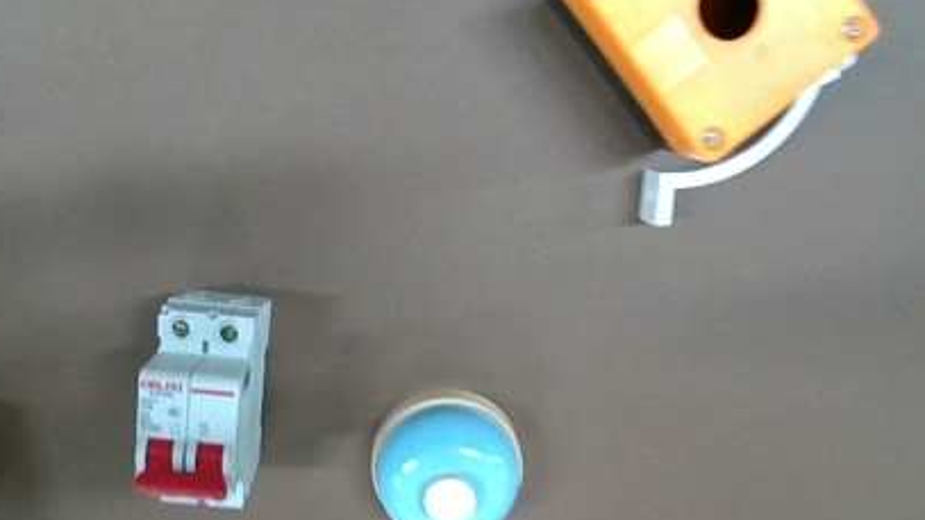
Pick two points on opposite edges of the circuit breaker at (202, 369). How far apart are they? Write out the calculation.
True size: about 8.0 cm
Edge pixels: (192, 502), (209, 294)
Apparent size = sqrt((209 - 192)^2 + (502 - 294)^2) = 209 px
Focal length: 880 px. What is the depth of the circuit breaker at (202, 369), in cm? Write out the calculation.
Depth = focal length * true size / apparent size = 880 * 8.0 / 209 = 33.7 cm
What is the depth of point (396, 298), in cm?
37.1
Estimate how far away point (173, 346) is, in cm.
32.9
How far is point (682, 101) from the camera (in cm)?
29.5
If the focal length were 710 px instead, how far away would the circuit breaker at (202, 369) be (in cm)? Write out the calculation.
Depth = focal length * true size / apparent size = 710 * 8.0 / 209 = 27.2 cm
